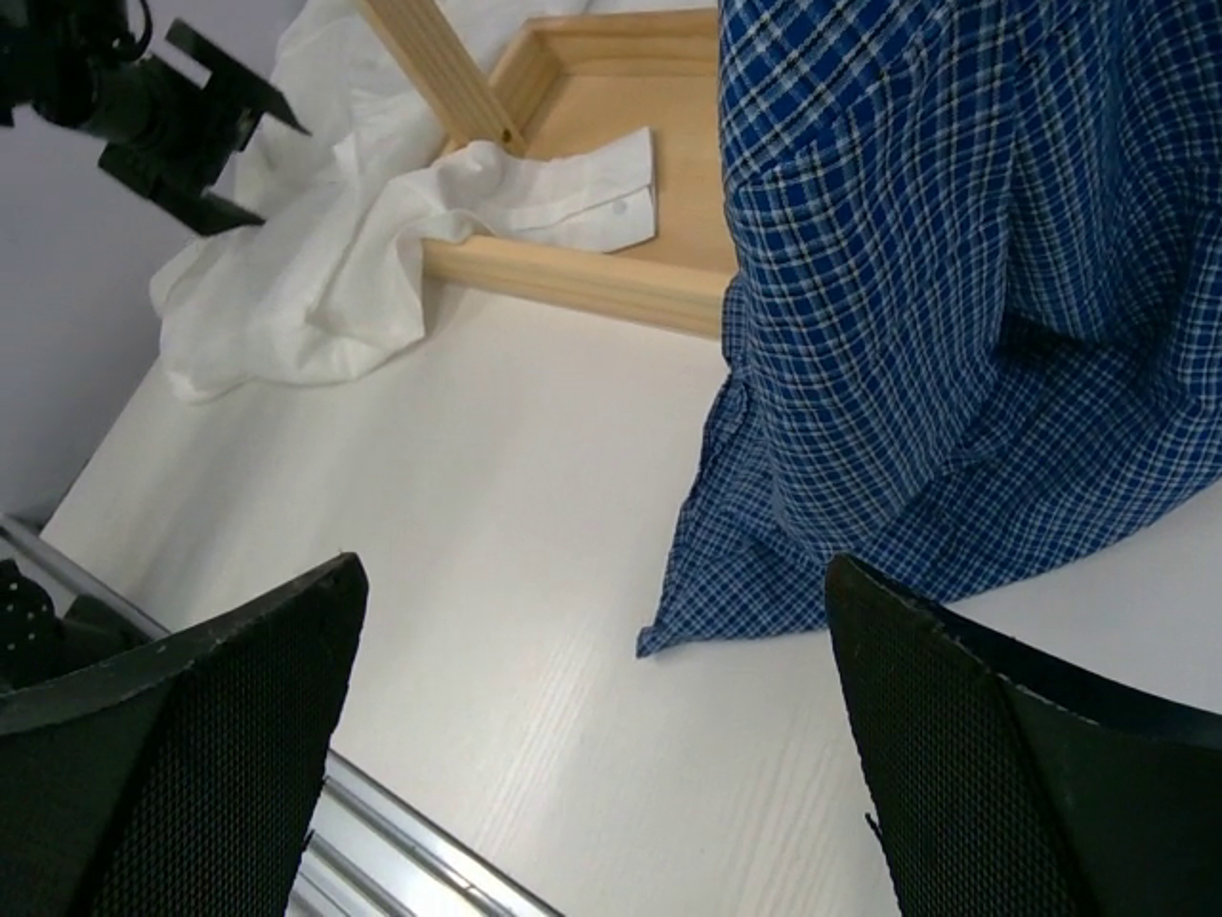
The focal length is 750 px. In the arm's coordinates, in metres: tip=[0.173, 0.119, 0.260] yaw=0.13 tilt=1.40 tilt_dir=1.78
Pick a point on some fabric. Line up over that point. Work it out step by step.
Fabric: at (974, 390)
Going straight down, the gripper lands at: (814, 747)
Gap right in the image ≈ 0.090 m
Gap up in the image ≈ 0.089 m
Image right, in the arm's axes = (cos(yaw), sin(yaw)) = (cos(0.13), sin(0.13)) = (0.992, 0.130)
Image up, in the arm's axes = (-sin(yaw), cos(yaw)) = (-0.130, 0.992)
Move = gap right * image right + gap up * image up = 0.090 * (0.992, 0.130) + 0.089 * (-0.130, 0.992) = (0.078, 0.100) m
Goal = tip + move = (0.173, 0.119) + (0.078, 0.100) = (0.251, 0.219) m
Length of the move = sqrt(0.078^2 + 0.100^2) = 0.127 m
Lined up already (within 0.02 m)? 0.127 >= 0.02, so no
